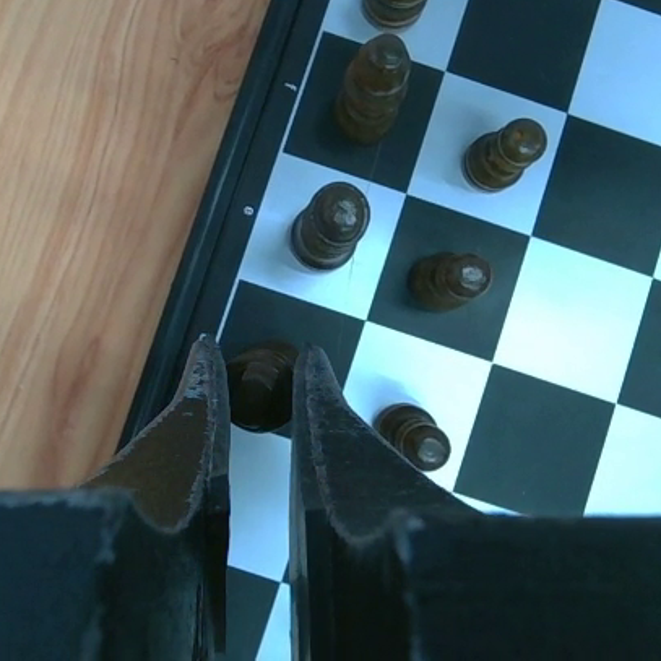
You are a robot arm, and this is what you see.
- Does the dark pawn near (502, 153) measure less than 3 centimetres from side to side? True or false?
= True.
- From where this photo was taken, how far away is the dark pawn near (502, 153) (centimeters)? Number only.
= 16.7
